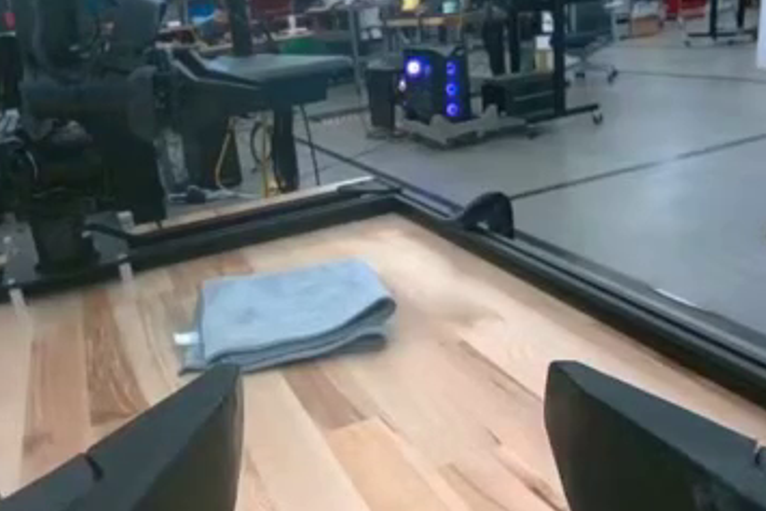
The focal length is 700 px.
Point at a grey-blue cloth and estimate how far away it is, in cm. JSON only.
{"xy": [279, 318], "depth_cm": 54.7}
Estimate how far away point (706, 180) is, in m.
3.438
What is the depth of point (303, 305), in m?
0.561
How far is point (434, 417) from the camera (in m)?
0.425
